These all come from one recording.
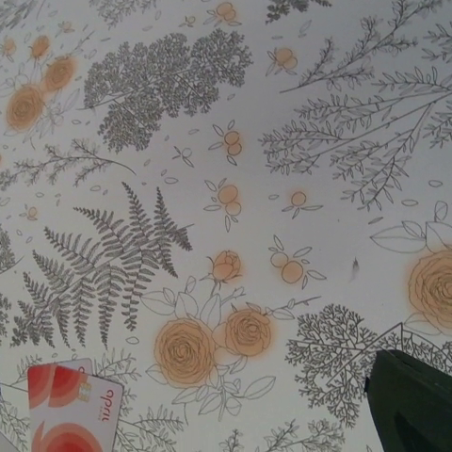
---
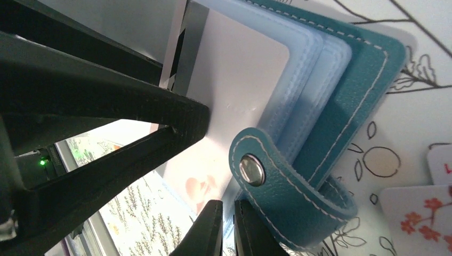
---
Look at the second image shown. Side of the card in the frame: right.
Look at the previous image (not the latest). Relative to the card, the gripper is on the right.
